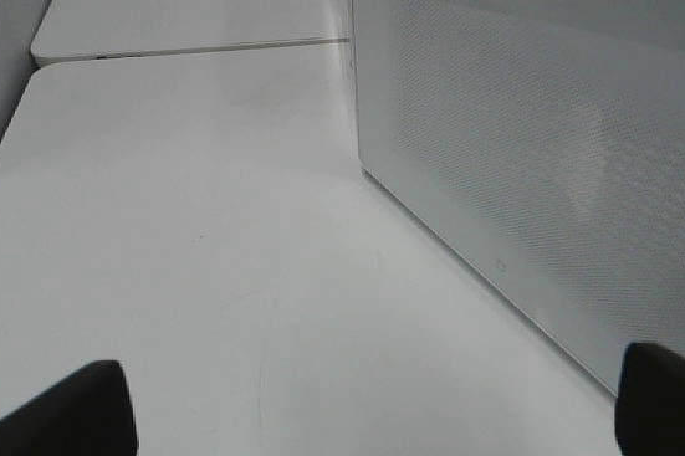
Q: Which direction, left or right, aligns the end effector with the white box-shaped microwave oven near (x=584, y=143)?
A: From what I can see, right.
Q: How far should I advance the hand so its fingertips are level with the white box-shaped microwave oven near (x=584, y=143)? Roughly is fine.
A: About 9 inches, forward only.
